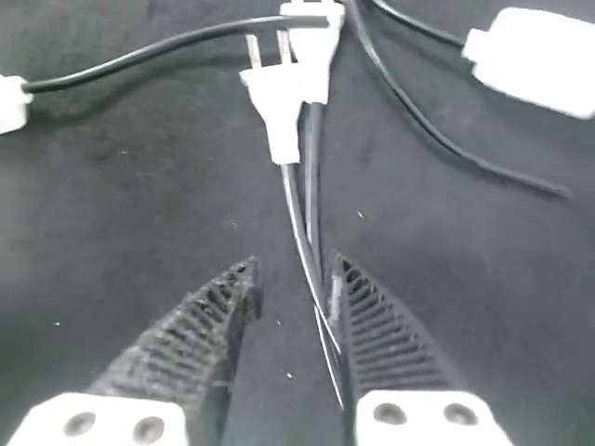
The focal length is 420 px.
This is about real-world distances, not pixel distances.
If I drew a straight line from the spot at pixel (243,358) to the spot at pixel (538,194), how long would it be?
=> Roughly 5.5 in
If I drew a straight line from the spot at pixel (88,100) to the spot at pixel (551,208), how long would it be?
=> Roughly 7.8 in
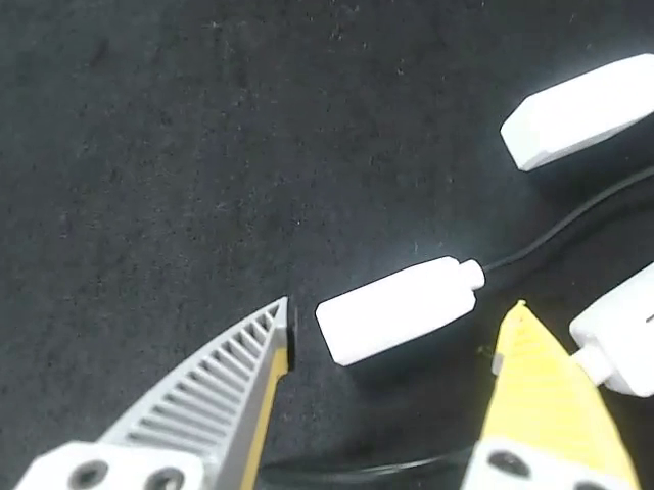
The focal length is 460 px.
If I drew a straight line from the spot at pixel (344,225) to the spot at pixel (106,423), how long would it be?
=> Roughly 4.5 in
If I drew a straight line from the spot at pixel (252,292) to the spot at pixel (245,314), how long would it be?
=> Roughly 0.3 in
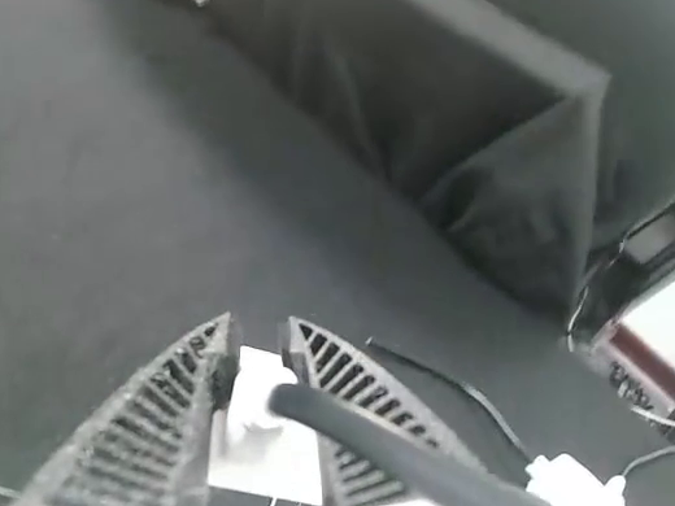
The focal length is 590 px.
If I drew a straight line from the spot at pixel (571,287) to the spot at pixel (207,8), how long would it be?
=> Roughly 15.4 in
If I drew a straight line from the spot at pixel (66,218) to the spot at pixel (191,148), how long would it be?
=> Roughly 4.5 in
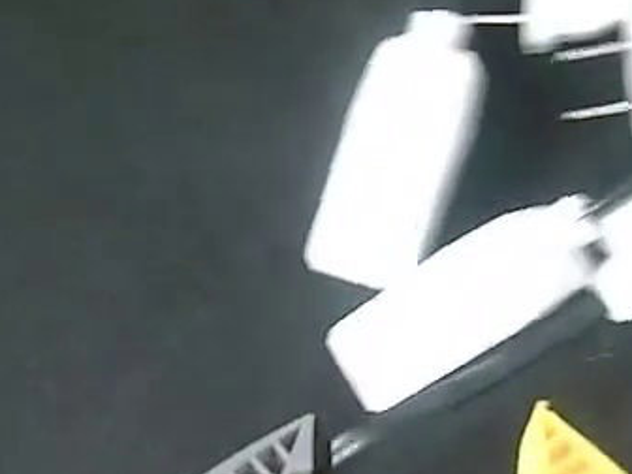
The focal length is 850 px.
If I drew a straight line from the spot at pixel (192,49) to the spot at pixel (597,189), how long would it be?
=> Roughly 4.1 in
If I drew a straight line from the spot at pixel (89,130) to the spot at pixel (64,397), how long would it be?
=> Roughly 2.7 in
